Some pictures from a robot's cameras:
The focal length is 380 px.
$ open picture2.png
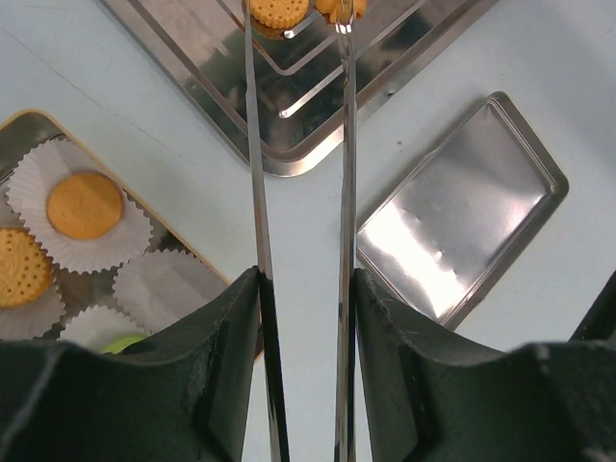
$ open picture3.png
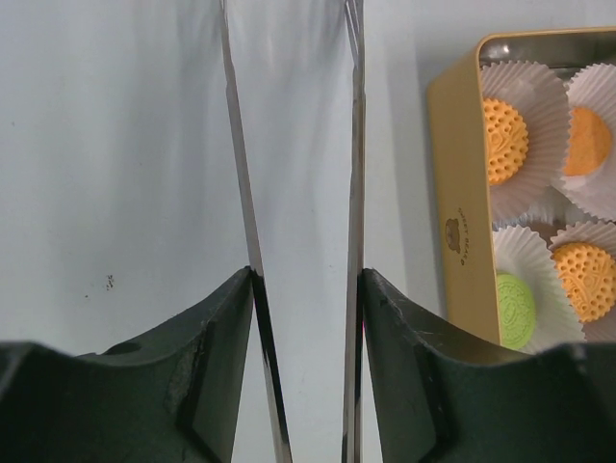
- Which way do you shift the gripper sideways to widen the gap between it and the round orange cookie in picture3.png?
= left
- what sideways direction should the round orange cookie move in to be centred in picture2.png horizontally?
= right
